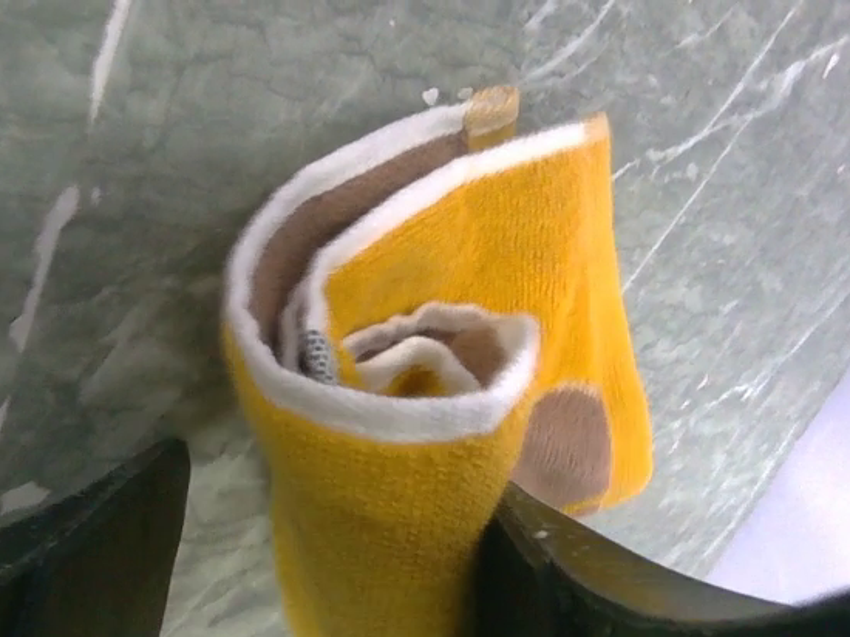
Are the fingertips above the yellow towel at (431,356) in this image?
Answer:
No.
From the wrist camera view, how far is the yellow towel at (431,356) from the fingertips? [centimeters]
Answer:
Close to 3.6 cm.
